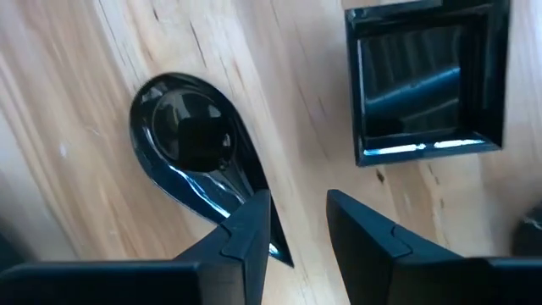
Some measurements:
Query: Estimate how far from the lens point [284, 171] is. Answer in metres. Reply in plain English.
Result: Point [284, 171] is at a depth of 0.136 m.
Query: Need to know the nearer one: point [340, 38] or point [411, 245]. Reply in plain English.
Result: Point [340, 38] and point [411, 245] differ in depth, and the closer of them is point [411, 245].
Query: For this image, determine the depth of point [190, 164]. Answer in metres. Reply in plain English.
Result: The photo places point [190, 164] at a depth of 0.135 m.
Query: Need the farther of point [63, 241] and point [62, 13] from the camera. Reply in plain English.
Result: Between point [63, 241] and point [62, 13], the more distant from the lens is point [63, 241].
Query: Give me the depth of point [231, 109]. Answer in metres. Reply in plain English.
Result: Point [231, 109] has a depth from the camera of 0.129 m.
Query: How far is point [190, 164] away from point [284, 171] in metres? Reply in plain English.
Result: Point [190, 164] and point [284, 171] are 0.047 m apart.
